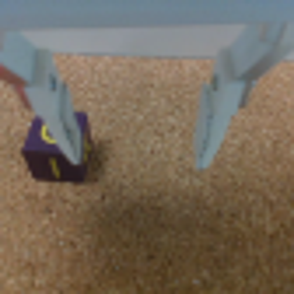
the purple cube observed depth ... 0.229 metres
